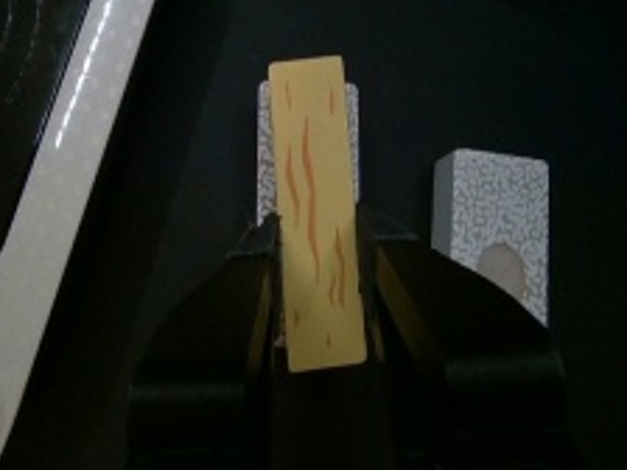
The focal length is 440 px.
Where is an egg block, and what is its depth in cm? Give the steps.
Location: (317, 202)
Opposite edges: (278, 217), (353, 212)
Apparent size = sqrt((353 - 278)^2 + (217 - 212)^2) = 75 px
Real size ≈ 2.3 cm
Depth = focal length * real size / apparent size = 440 * 2.3 / 75 = 13.5 cm
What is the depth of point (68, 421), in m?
0.16
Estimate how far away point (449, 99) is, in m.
0.17
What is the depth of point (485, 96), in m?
0.17
